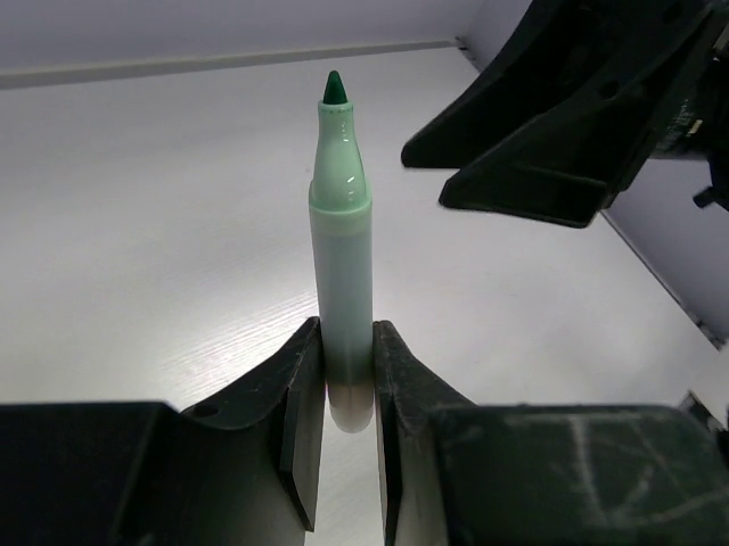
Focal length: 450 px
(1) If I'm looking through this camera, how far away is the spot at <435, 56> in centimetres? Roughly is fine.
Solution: Roughly 81 cm.
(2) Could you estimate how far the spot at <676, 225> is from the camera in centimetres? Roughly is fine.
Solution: It's roughly 73 cm from the lens.
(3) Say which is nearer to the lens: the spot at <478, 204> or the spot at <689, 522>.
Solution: Should be the spot at <689, 522>.
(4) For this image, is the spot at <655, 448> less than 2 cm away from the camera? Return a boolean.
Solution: false
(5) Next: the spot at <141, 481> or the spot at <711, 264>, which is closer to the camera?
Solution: The spot at <141, 481> is closest.
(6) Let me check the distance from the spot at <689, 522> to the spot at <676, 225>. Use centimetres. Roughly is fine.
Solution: They're about 86 cm apart.
